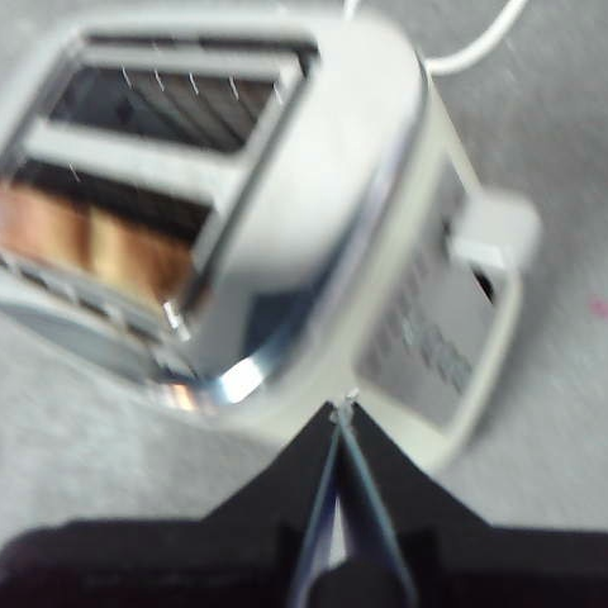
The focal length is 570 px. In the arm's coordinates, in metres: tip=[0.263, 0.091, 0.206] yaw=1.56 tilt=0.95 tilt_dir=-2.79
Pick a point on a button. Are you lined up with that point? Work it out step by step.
Button: at (495, 231)
Where the gripper would land, going straight down: (518, 521)
Gap right in the picture ~ 0.030 m (as if seen from straight overhead; perspective puts the point's pixel left of the landing spot)
Gap up in the picture ~ 0.077 m
Picture right, in the arm's axes = (cos(yaw), sin(yaw)) = (cos(1.56), sin(1.56)) = (0.011, 1.000)
Picture up, in the arm's axes = (-sin(yaw), cos(yaw)) = (-1.000, 0.011)
Move = gap right * picture right + gap up * picture up = 0.030 * (0.011, 1.000) + 0.077 * (-1.000, 0.011) = (-0.077, 0.031) m
New position = tip + move = (0.263, 0.091) + (-0.077, 0.031) = (0.186, 0.122) m
Distance to move = sqrt((-0.077)**2 + 0.031**2) = 0.083 m
Lined up (within 0.02 m)? 0.083 >= 0.02, so no
